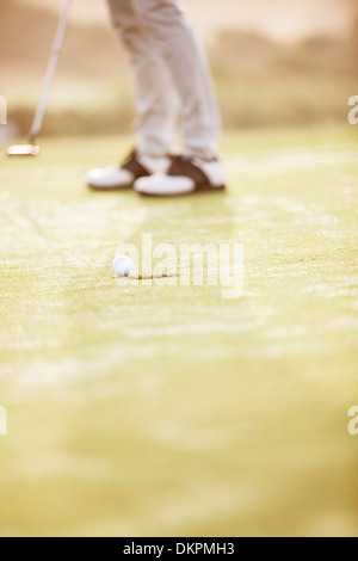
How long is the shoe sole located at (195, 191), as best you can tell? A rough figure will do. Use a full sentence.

Tip to tip, the shoe sole located at (195, 191) measures about 28 centimetres.

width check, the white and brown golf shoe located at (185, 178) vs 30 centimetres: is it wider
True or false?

False.

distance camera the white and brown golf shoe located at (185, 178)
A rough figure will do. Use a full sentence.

The camera's distance to the white and brown golf shoe located at (185, 178) comes out to 344 centimetres.

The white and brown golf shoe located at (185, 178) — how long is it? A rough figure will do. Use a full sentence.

Measured along its longest side, the white and brown golf shoe located at (185, 178) is about 28 centimetres.

